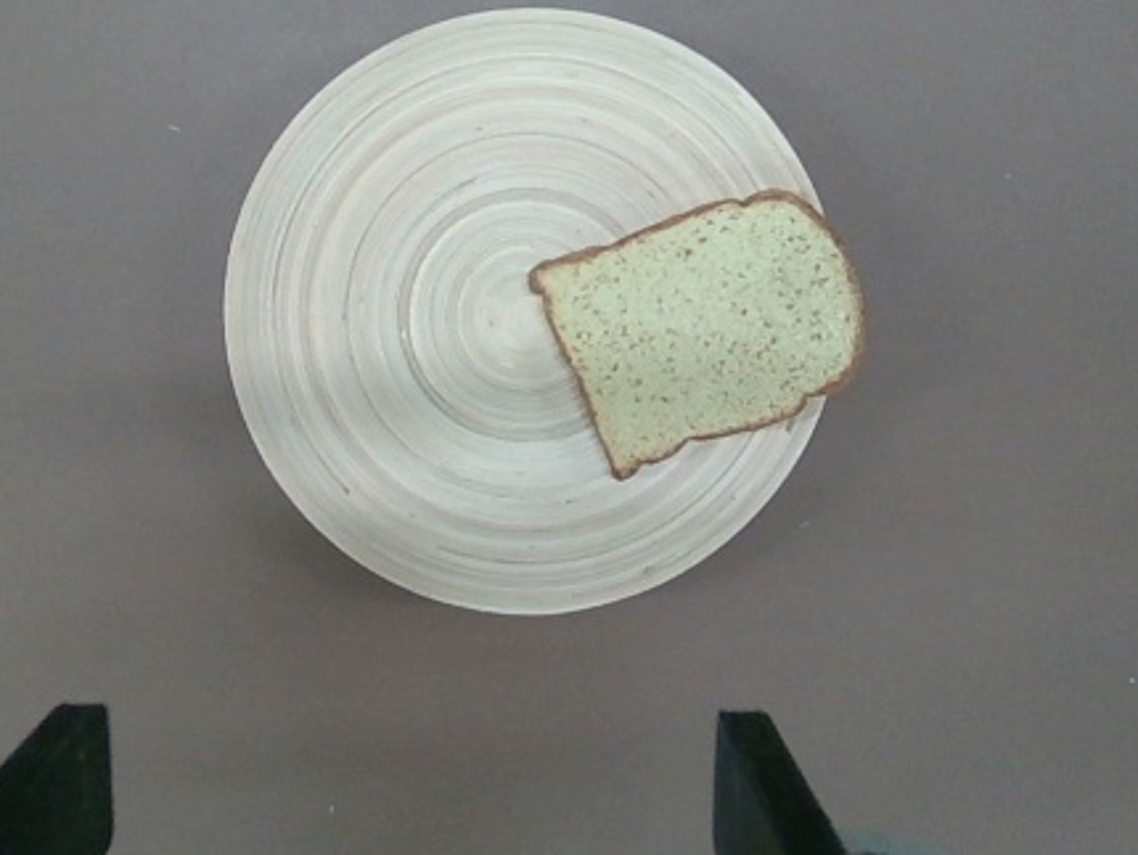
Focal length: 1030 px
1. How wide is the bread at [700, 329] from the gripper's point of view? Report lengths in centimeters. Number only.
13.9
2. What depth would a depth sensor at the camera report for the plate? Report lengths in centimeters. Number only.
50.3
